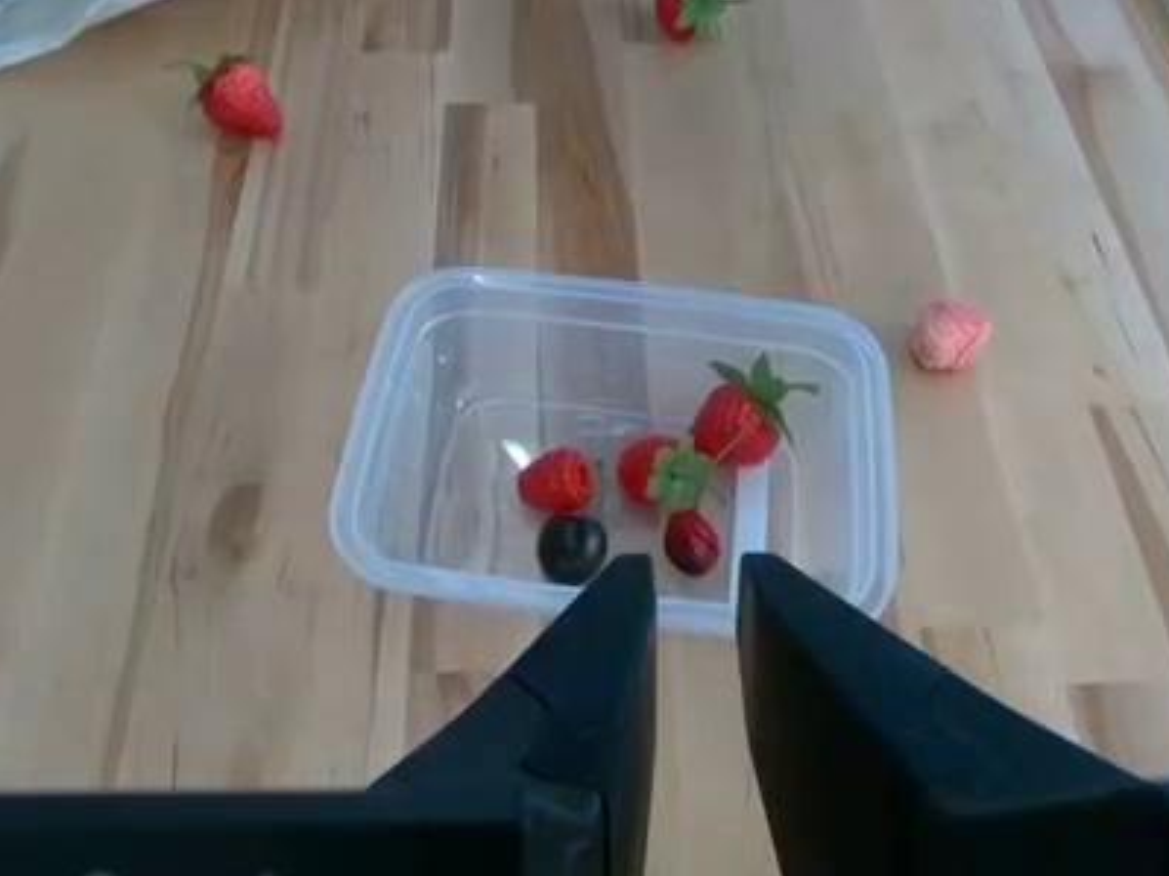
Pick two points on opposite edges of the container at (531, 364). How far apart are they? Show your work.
Real size ≈ 18.4 cm
Edge pixels: (353, 420), (894, 483)
Size in pixels = √((894 - 353)² + (483 - 420)²) = 545 px
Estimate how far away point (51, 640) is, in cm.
31.2
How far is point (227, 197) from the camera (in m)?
0.42
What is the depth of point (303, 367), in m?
0.37
